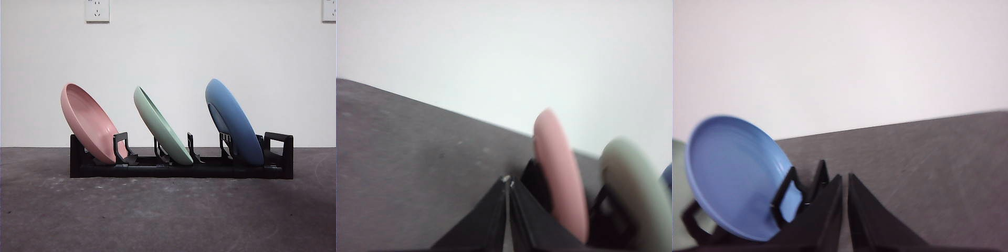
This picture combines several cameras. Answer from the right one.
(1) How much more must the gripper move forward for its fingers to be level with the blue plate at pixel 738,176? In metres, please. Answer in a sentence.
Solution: Moving straight along its axis, the tool tip reaches the level of the blue plate at pixel 738,176 after 0.20 m.
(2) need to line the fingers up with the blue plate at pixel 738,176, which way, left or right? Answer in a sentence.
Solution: In this image, the blue plate at pixel 738,176 sits on the gripper's left.
